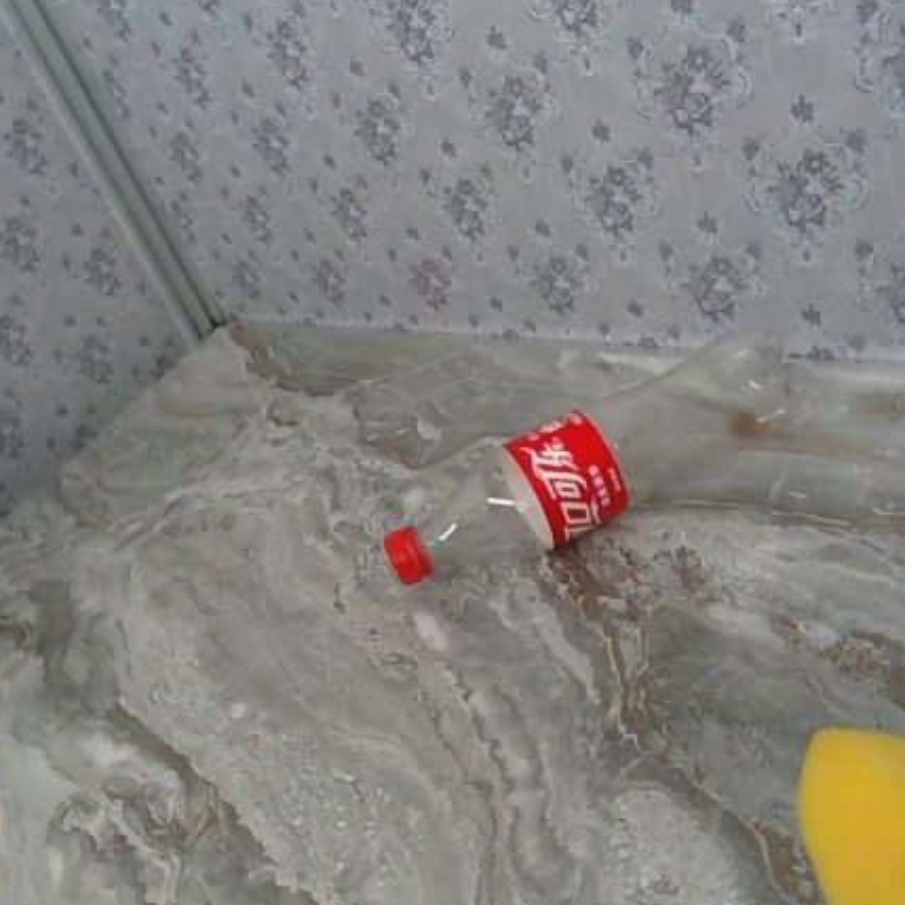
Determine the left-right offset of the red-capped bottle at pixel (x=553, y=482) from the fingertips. Roughly 9 centimeters to the right for the red-capped bottle at pixel (x=553, y=482).
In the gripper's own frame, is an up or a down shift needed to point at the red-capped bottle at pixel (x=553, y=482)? In the gripper frame, pointing straight at the red-capped bottle at pixel (x=553, y=482) requires the gripper to move down.
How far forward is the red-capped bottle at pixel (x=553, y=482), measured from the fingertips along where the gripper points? The red-capped bottle at pixel (x=553, y=482) is 31 centimeters ahead.
